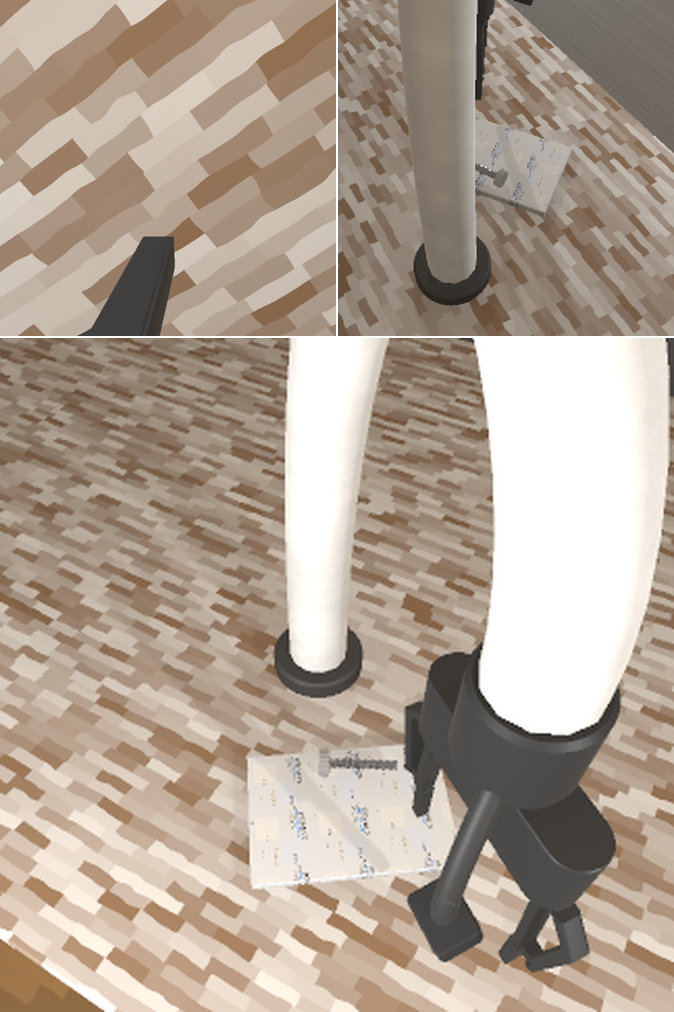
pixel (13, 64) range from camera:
16.6 cm
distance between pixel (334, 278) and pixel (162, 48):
14.1 cm
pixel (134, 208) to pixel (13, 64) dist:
8.3 cm
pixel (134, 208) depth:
17.9 cm
